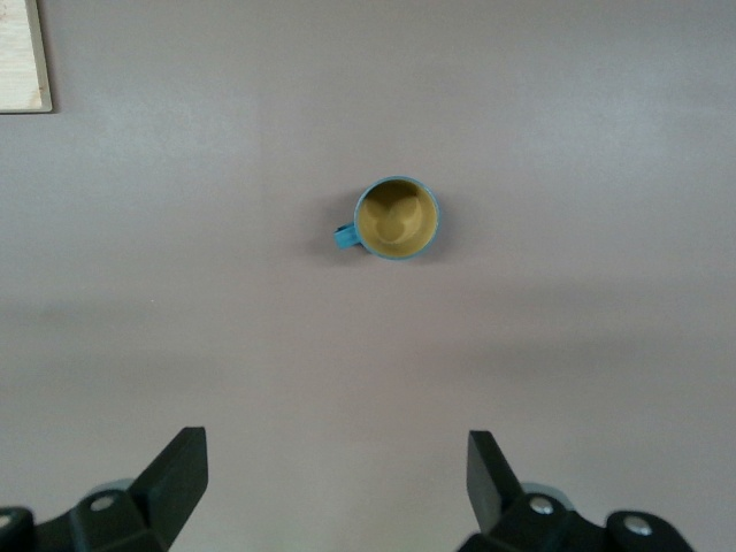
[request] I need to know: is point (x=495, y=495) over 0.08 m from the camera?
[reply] Yes.
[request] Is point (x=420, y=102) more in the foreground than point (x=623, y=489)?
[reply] Yes.
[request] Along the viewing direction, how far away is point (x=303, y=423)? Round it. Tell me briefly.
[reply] The camera is 0.58 m from point (x=303, y=423).
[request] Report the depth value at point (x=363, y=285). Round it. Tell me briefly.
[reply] I'd say 0.54 m.
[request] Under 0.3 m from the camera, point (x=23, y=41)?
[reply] No.
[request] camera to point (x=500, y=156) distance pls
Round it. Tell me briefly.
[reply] 0.52 m from the camera.
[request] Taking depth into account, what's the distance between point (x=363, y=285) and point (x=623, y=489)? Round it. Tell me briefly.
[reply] 0.46 m or so.
